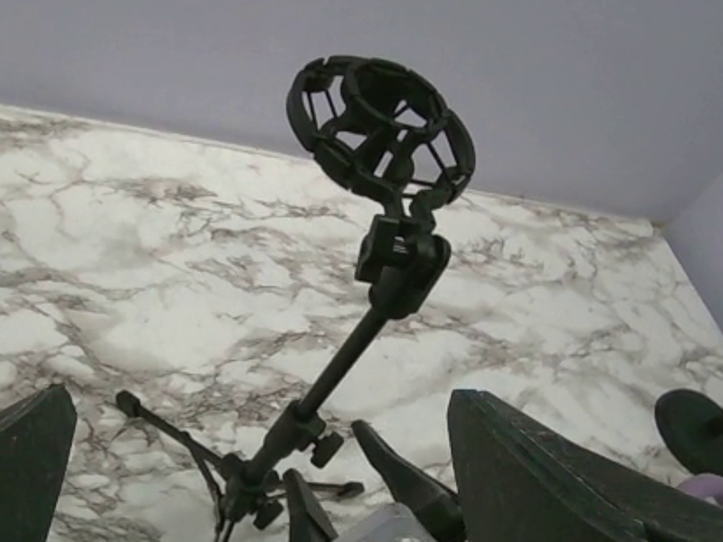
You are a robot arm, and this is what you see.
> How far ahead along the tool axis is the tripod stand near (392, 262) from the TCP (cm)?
10.6 centimetres
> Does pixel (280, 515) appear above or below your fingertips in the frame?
below
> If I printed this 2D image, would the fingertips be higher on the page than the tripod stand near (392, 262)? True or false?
false
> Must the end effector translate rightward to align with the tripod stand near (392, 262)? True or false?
true
